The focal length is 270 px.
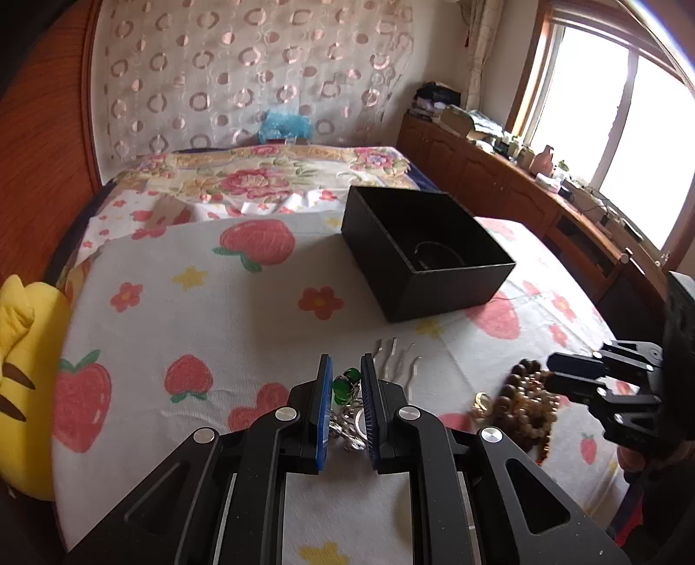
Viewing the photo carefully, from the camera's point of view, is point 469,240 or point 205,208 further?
point 205,208

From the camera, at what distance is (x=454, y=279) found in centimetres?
19.1

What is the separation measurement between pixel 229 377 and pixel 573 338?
1.237 feet

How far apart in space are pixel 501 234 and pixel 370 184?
2.609 ft

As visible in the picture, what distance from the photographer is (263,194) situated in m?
0.86

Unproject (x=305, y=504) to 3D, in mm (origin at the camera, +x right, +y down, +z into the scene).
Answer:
(-23, 115, 113)

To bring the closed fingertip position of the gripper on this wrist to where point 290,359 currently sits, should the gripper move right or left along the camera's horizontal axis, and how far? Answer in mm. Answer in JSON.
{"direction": "left", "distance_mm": 38}

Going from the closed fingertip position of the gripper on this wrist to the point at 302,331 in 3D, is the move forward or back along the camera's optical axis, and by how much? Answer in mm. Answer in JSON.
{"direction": "forward", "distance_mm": 62}

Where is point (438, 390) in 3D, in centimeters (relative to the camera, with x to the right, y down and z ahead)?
(6.6, 6.9, 17.8)

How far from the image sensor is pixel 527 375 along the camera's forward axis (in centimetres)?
18.9

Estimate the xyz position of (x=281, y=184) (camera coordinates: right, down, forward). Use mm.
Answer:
(-248, -421, 931)

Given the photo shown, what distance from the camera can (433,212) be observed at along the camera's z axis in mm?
295

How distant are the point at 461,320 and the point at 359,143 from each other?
210.4 centimetres

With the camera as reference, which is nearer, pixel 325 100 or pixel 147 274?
pixel 147 274

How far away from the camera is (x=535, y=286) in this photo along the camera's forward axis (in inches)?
11.88

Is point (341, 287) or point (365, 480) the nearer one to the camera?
point (365, 480)

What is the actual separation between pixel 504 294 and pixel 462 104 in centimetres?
210.7

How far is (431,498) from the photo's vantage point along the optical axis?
0.05 meters

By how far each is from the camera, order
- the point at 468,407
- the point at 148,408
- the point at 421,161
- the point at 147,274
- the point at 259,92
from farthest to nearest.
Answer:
the point at 421,161, the point at 259,92, the point at 147,274, the point at 468,407, the point at 148,408

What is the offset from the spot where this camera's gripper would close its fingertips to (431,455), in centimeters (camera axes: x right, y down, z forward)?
(2.3, 0.9, -7.0)

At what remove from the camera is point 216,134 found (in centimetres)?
148.6

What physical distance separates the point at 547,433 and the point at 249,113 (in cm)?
211.6

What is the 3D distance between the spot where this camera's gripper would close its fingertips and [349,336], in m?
0.07

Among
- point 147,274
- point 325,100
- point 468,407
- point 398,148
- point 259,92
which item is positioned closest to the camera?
point 468,407

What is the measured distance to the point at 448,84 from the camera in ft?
5.33

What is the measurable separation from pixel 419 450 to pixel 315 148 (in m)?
1.38

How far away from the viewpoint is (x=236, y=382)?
0.16 meters
